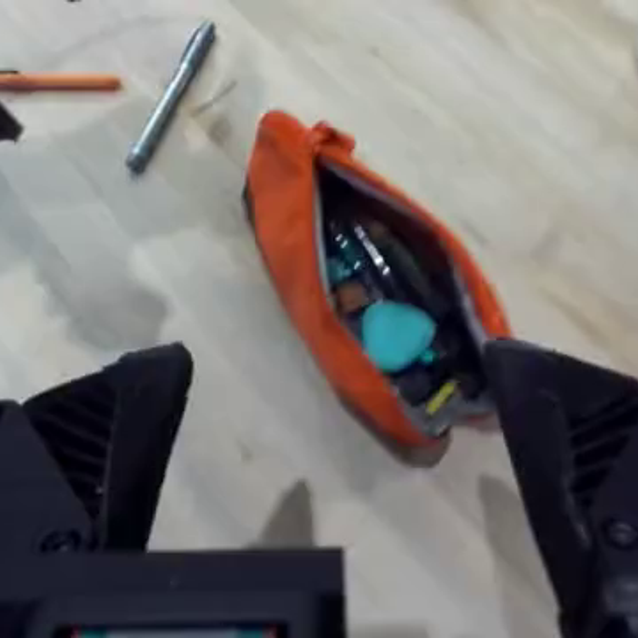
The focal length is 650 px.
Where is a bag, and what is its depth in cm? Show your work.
Position in the image: (387, 295)
Opposite edges: (264, 115), (465, 418)
Span in the image = sqrt((465 - 264)^2 + (418 - 115)^2) = 364 px
Physical span ≈ 21.8 cm
Distance from the camera = focal length * physical span / span in the image = 650 * 21.8 / 364 = 38.9 cm
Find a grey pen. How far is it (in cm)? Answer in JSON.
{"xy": [202, 38], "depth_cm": 50.8}
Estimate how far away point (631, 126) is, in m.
0.47
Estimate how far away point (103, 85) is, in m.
0.50
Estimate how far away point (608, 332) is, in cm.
41.0
